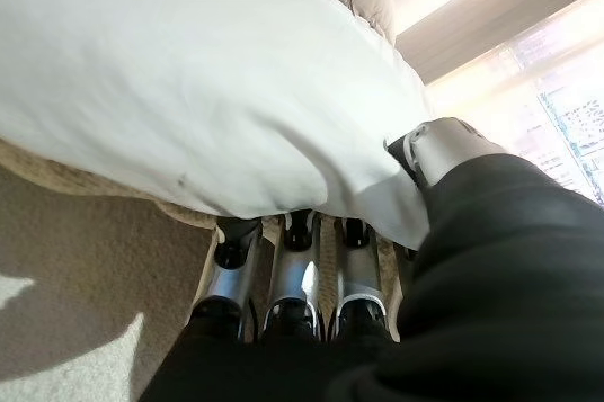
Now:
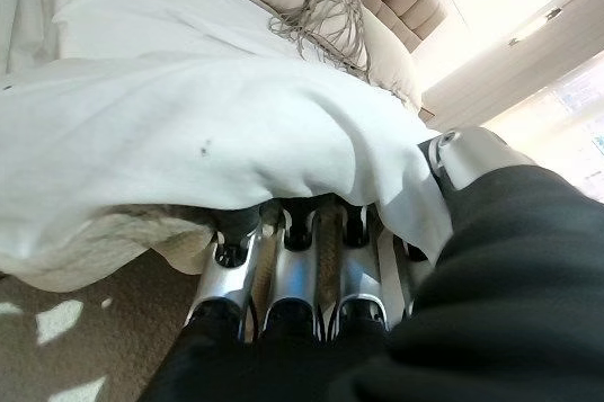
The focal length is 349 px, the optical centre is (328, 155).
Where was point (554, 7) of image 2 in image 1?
out of view
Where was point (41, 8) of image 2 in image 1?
out of view
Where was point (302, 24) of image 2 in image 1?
out of view
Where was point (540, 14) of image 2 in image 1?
out of view
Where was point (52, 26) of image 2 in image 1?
out of view
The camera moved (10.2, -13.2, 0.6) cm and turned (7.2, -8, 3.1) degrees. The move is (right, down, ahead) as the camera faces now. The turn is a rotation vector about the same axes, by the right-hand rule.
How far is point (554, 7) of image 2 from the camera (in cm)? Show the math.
Match in image 1: out of view, so can't triangulate
Depth by eye: about 237.4 cm
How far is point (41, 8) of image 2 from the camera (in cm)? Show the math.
Match in image 1: out of view, so can't triangulate
Depth by eye: about 53.2 cm
